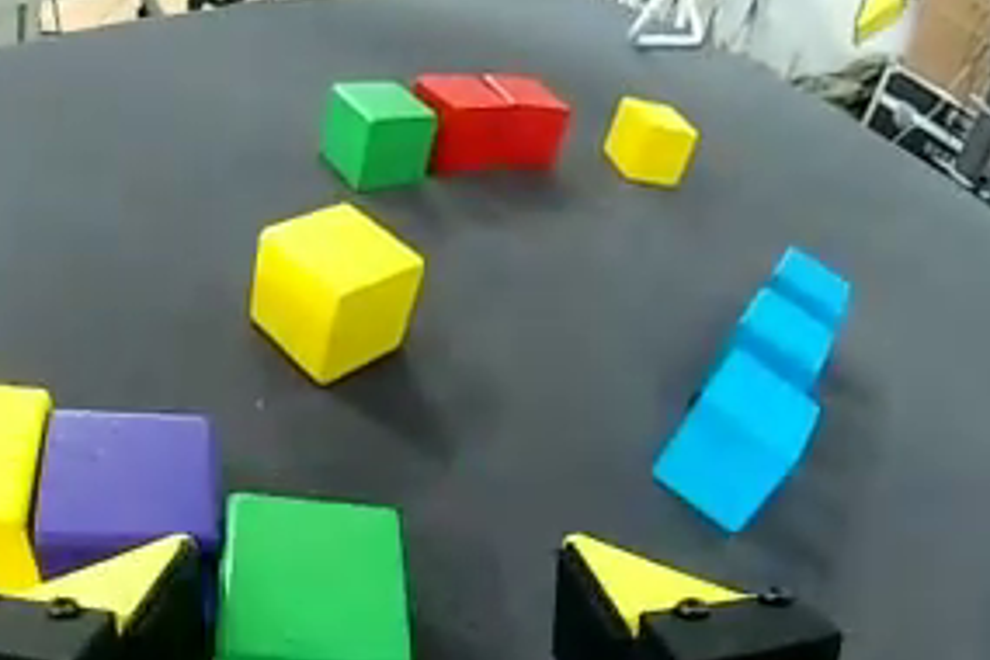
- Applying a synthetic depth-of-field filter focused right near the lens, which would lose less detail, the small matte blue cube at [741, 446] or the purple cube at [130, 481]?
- The purple cube
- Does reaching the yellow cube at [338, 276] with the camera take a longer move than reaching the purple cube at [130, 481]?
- Yes
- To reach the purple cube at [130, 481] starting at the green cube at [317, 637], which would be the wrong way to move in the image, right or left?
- Right
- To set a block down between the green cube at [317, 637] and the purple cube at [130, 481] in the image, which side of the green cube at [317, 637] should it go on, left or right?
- Left
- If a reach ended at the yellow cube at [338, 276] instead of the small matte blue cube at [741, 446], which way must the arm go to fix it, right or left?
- Right
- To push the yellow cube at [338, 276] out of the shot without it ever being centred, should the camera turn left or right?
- Right
